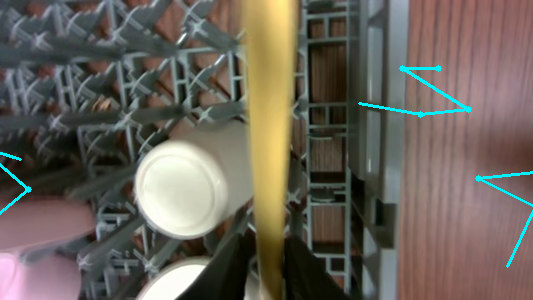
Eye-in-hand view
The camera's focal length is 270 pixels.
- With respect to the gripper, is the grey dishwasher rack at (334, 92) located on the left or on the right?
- right
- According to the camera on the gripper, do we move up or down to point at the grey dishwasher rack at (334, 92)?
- up
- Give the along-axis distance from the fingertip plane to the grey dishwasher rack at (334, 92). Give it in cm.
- roughly 16.6 centimeters
